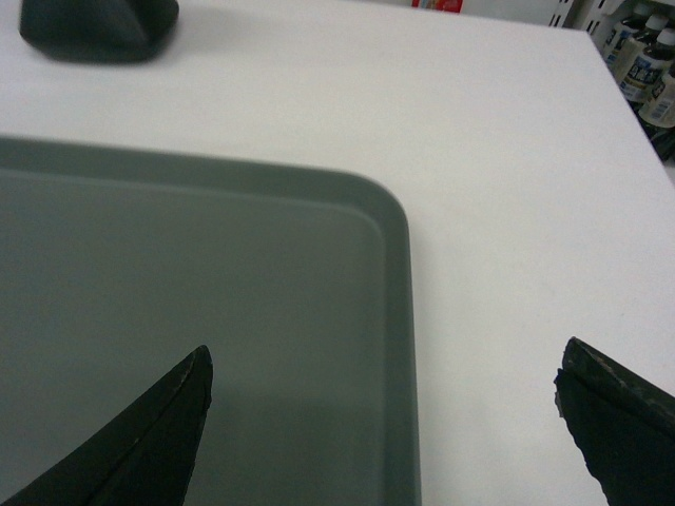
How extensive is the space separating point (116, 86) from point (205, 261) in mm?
183

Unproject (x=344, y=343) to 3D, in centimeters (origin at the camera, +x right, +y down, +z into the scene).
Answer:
(0.0, 3.5, 17.4)

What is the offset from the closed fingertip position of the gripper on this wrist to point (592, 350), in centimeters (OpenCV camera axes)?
(4.9, -0.1, -0.3)

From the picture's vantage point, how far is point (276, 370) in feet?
0.542

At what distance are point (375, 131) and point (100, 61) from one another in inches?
8.33

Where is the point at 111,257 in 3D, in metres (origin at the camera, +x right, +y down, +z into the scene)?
(-0.108, 0.000, 0.195)

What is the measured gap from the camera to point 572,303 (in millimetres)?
201

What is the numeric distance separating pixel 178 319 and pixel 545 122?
0.281m

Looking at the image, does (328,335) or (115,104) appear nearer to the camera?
(328,335)

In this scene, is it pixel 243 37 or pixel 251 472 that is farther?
pixel 243 37

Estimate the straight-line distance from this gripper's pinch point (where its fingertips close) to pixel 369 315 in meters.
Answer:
0.082

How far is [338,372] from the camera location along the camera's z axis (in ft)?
0.546

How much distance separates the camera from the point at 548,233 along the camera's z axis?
0.231 meters

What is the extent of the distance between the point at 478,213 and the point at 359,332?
107 mm

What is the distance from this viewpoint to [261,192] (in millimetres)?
224

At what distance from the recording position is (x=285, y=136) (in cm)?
27.1

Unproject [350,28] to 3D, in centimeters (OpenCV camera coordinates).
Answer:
(0.5, -21.0, 38.6)

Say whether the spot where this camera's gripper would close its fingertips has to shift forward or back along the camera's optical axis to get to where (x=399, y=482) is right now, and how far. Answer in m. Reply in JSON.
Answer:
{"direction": "forward", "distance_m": 0.033}

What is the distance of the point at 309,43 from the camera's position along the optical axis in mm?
361

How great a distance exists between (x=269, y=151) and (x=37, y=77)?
0.183 m

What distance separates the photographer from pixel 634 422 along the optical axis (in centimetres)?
7.8

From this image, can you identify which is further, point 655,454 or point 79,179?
point 79,179

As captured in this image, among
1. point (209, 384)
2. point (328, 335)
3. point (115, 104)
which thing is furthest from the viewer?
point (115, 104)

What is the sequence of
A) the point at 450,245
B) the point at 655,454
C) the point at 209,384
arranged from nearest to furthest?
the point at 655,454 → the point at 209,384 → the point at 450,245

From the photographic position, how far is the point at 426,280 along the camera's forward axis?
0.204 m

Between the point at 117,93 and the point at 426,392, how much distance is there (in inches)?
11.02

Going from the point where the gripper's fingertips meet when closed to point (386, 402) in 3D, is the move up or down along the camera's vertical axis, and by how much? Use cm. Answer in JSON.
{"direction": "down", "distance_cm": 3.1}
